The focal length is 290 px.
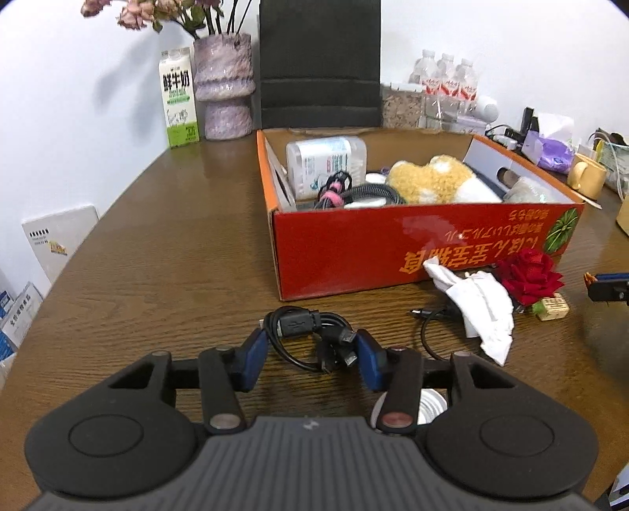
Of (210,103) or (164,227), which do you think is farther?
(210,103)

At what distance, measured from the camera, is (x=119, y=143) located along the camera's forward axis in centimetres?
64.3

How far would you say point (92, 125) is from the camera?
1.938 ft

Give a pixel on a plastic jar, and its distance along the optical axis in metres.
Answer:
[326,161], 0.300 metres

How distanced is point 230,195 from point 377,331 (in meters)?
0.262

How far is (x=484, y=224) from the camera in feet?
0.635

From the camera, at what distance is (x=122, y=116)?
0.600m

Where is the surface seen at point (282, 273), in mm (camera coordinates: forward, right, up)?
(190, -19, -7)

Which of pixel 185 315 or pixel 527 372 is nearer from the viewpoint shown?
pixel 527 372

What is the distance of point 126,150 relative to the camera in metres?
0.660

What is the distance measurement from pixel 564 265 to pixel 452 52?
670 mm

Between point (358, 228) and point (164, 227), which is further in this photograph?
point (164, 227)

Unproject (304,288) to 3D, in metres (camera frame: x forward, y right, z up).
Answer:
(0.203, -0.005, -0.017)

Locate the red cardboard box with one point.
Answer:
(393, 252)

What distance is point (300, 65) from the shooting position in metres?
0.512

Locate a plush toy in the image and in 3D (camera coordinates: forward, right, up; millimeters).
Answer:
[436, 179], at (266, 124, 84)

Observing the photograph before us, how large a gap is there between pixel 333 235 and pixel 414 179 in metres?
0.144

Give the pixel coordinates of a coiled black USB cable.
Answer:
[311, 334]

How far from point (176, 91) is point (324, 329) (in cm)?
62.2

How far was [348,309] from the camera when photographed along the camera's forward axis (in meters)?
0.204

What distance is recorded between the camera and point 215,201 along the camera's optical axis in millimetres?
347
